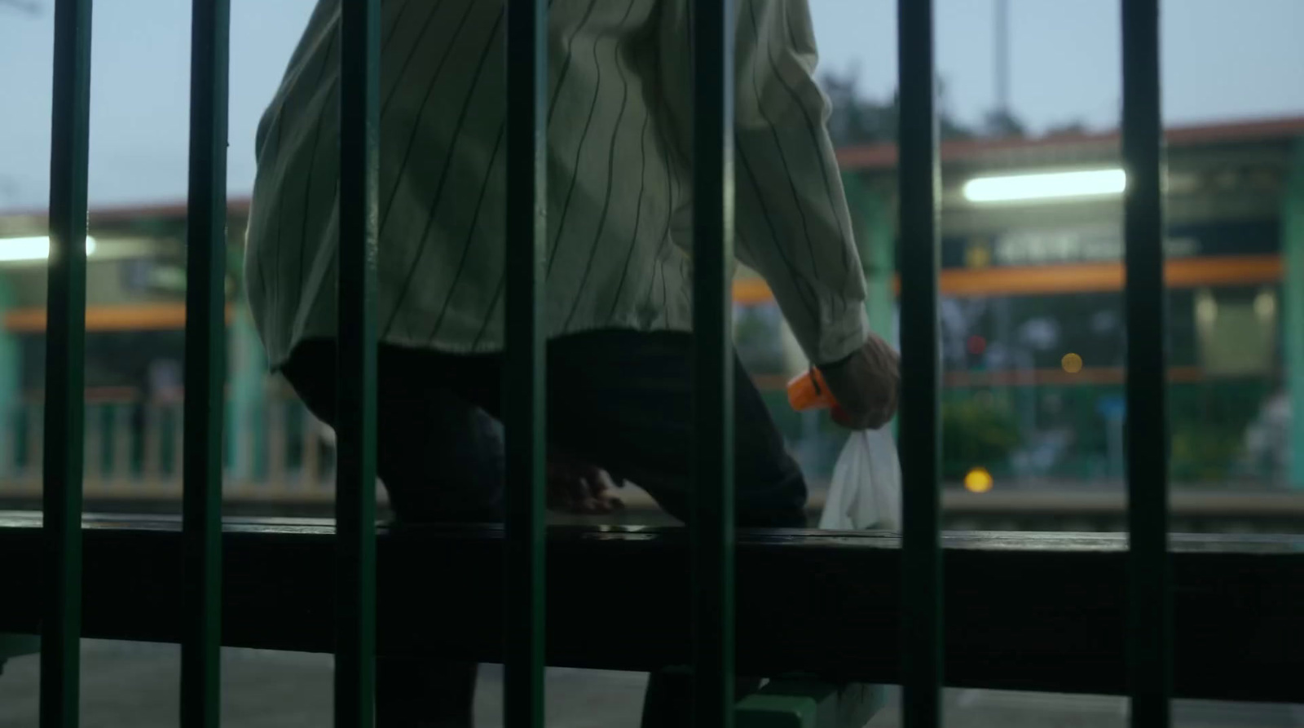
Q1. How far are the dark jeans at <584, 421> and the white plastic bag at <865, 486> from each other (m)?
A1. 0.34 m

